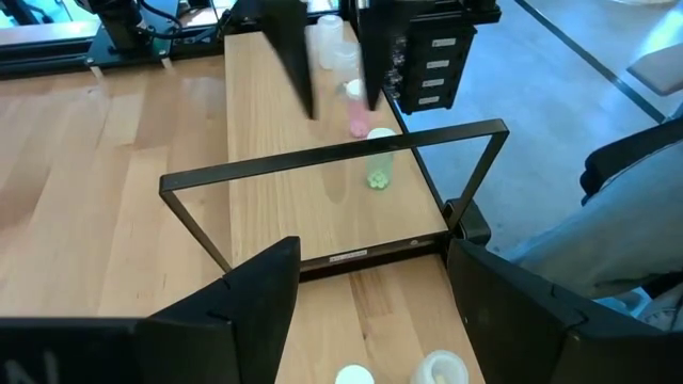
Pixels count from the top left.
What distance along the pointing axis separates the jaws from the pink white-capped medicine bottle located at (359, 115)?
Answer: 31.2 centimeters.
